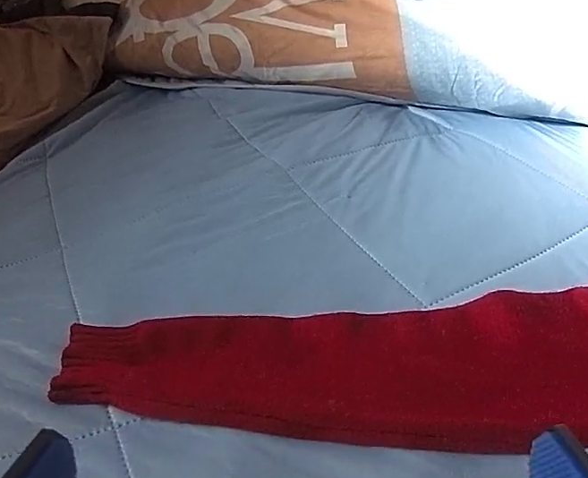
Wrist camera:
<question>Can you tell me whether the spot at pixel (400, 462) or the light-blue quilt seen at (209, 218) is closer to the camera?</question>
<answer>It looks like the spot at pixel (400, 462) is nearer.</answer>
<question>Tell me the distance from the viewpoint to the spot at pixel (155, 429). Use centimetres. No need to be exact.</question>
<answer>Close to 33 centimetres.</answer>
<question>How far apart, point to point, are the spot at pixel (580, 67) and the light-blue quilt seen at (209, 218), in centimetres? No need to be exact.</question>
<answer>Around 51 centimetres, point to point.</answer>
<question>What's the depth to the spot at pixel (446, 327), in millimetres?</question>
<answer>Looks like 385 millimetres.</answer>
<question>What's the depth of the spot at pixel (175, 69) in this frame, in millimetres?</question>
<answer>About 801 millimetres.</answer>
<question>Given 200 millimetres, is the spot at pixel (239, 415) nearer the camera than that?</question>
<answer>No</answer>
